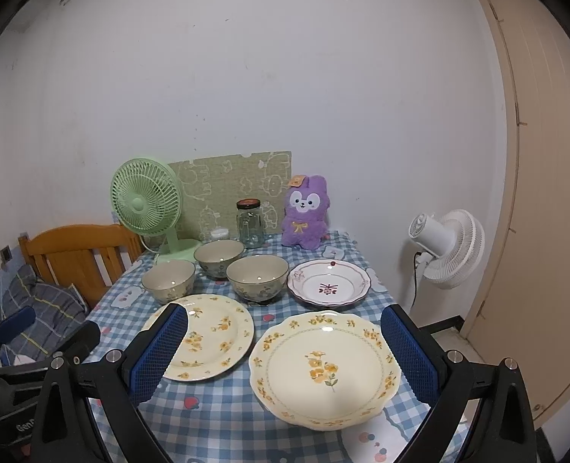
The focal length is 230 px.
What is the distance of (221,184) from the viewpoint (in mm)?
726

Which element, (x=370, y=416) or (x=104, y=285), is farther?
(x=104, y=285)

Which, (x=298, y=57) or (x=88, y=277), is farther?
(x=88, y=277)

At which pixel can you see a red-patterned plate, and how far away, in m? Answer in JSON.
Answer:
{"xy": [329, 282], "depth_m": 0.513}

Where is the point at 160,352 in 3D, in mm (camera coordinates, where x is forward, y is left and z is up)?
(70, 47, -45)

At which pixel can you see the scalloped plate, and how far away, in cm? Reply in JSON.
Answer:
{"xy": [323, 365], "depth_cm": 30.4}

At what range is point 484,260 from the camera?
897 mm

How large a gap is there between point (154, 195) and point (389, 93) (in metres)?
0.788

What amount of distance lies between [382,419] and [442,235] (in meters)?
0.618

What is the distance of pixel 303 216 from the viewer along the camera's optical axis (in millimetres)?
669

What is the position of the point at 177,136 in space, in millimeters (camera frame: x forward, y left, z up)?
(651, 346, 309)

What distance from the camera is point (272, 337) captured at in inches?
13.35

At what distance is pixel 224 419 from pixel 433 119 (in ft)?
3.387

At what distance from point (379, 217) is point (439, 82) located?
617mm

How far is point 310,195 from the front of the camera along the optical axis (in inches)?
26.71

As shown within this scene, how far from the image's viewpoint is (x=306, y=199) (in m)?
0.677

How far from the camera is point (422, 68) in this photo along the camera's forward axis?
59.7cm

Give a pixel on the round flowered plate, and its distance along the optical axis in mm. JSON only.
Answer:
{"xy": [209, 335], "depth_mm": 372}

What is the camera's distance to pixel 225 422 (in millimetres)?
220
